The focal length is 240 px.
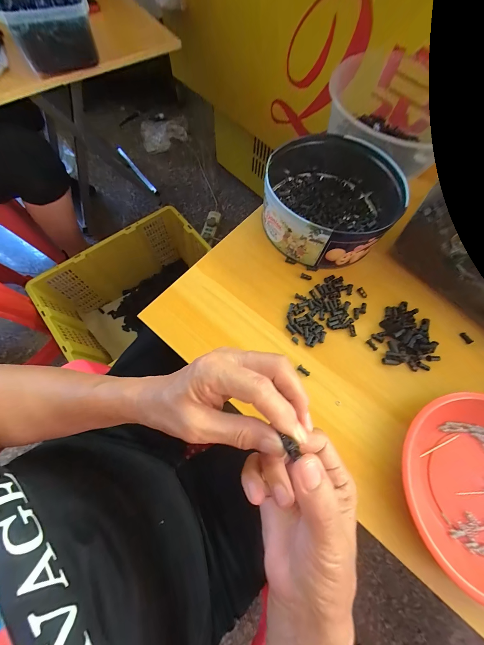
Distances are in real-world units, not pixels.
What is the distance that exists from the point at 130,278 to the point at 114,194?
1.510 ft

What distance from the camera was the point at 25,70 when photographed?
0.574 metres

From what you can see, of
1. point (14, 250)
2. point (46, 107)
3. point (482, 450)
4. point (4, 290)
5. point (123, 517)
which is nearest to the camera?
point (123, 517)

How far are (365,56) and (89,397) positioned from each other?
2.393 feet

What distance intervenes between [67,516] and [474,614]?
0.413 meters

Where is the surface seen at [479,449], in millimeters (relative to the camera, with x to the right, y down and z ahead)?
(283, 151, 286)

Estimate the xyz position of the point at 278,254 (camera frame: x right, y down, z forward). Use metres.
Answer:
(0.056, -0.105, 0.371)

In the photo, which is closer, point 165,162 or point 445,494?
point 445,494

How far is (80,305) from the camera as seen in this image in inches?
31.83

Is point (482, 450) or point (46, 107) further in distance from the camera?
point (46, 107)

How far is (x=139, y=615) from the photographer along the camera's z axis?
0.199 meters

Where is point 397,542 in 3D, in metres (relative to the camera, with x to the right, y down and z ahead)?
(0.172, 0.243, 0.265)

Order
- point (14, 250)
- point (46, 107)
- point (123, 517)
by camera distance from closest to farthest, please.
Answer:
point (123, 517), point (46, 107), point (14, 250)

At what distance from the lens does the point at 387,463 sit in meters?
0.286

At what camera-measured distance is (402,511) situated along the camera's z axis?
27.5cm

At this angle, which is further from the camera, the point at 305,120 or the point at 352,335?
the point at 305,120

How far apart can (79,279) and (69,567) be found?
0.746m

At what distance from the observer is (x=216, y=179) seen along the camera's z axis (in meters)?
1.088

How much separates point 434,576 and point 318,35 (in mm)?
895

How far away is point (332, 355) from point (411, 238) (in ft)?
0.630

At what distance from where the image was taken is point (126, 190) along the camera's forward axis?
3.585 feet

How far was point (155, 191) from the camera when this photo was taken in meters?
1.014

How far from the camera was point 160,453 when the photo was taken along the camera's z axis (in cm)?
37.7
